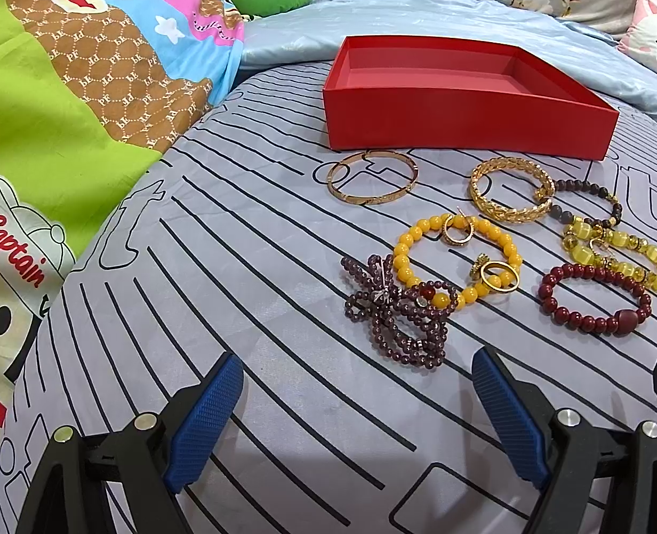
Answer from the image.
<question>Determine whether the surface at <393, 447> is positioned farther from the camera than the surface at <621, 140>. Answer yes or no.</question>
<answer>no</answer>
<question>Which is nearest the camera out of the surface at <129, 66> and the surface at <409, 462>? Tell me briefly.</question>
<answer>Pretty sure it's the surface at <409, 462>.</answer>
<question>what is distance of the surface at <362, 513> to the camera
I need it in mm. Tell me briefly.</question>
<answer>Close to 91 mm.</answer>
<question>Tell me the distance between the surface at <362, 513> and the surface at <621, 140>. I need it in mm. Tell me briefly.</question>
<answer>My estimate is 405 mm.</answer>
